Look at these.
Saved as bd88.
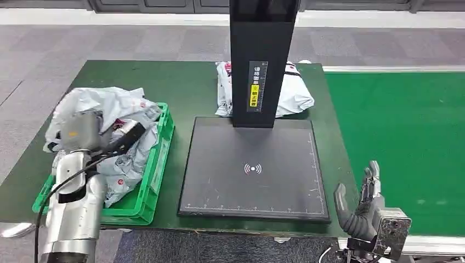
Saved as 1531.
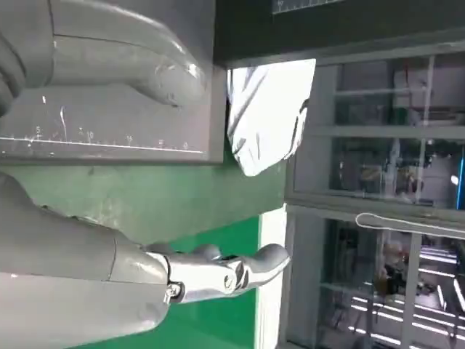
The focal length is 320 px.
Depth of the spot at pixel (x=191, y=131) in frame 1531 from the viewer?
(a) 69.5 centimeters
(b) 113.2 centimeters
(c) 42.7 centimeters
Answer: c
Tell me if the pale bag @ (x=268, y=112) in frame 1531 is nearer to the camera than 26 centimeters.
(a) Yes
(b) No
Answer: b
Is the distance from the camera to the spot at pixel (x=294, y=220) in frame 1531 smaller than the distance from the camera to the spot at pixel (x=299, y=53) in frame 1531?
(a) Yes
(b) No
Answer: b
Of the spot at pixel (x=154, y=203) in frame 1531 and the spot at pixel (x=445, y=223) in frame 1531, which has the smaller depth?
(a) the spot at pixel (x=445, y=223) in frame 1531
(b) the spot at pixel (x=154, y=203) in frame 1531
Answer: b
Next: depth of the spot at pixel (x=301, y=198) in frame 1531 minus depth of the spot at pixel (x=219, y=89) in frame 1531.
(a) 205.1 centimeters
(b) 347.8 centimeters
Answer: a
